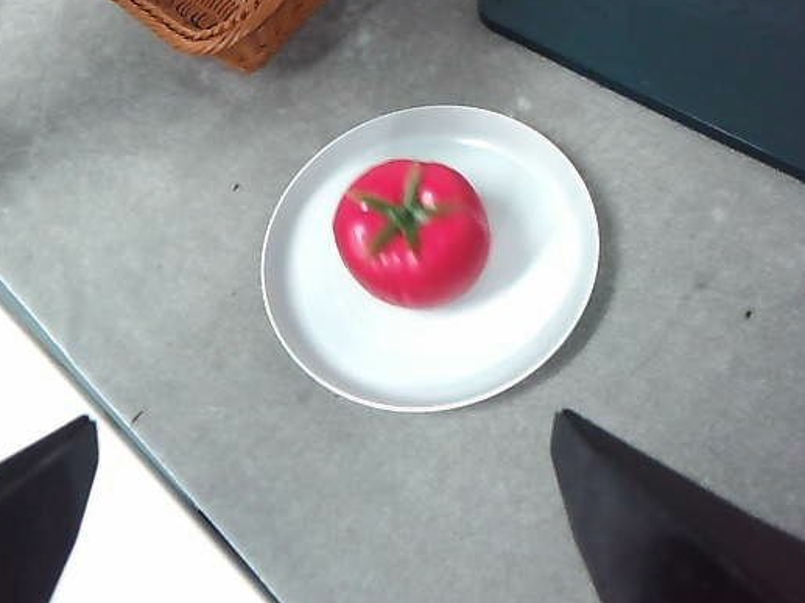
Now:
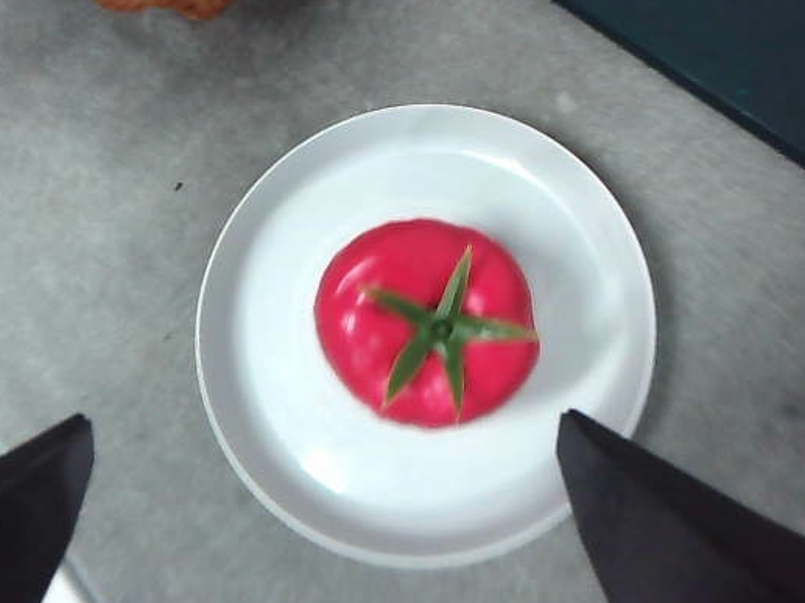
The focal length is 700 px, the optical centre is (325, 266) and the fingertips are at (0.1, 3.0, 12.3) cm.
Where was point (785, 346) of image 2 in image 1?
[692, 244]
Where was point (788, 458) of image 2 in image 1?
[703, 316]
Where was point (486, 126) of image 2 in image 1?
[464, 117]
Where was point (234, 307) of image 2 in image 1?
[287, 261]
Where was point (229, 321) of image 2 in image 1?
[284, 272]
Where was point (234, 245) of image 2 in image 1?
[285, 217]
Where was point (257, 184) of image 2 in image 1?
[300, 173]
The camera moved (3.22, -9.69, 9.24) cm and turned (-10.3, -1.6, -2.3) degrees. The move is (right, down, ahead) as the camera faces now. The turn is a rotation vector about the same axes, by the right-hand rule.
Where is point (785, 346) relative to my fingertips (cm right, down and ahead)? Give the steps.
Match in image 1: (692, 244)
Lens distortion: small
Corrected for the turn = (692, 244) rotated by (10.3, 1.6, 2.3) degrees = (728, 131)
Parallax in y = 131 - 346 = -215 px
Pixels from centre = 131 - 266 = -135 px
Depth = (focal length * move down - pixels from centre * move ahead) / parallax = (700 * (-9.69) - (-135) * 9.24) / (-215) = (-6783 - (-1247.4)) / (-215) = -5535.6 / (-215) = 25.7 cm
Right of the camera = (x - centre x) * depth / focal length = (785 - 325) * 25.7 / 700 = 16.9 cm
Down from the camera = (y - centre y) * depth / focal length = (346 - 266) * 25.7 / 700 = 2.9 cm
Offset = (right, down, depth) - fingertips = (16.9, 2.9, 25.7) - (0.1, 3.0, 12.3) = (16.8, -0.1, 13.4) cm
If I closed now, would that point be between the fingertips? no
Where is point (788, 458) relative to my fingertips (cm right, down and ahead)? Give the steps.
Match in image 1: (703, 316)
Lens distortion: small
Corrected for the turn = (703, 316) rotated by (10.3, 1.6, 2.3) degrees = (729, 205)
Parallax in y = 205 - 458 = -253 px
Pixels from centre = 205 - 266 = -61 px
Depth = (focal length * move down - pixels from centre * move ahead) / parallax = (700 * (-9.69) - (-61) * 9.24) / (-253) = (-6783 - (-563.64)) / (-253) = -6219.36 / (-253) = 24.6 cm
Right of the camera = (x - centre x) * depth / focal length = (788 - 325) * 24.6 / 700 = 16.3 cm
Down from the camera = (y - centre y) * depth / focal length = (458 - 266) * 24.6 / 700 = 6.7 cm
Offset = (right, down, depth) - fingertips = (16.3, 6.7, 24.6) - (0.1, 3.0, 12.3) = (16.2, 3.7, 12.3) cm
If I closed now, would that point be between the fingertips? no
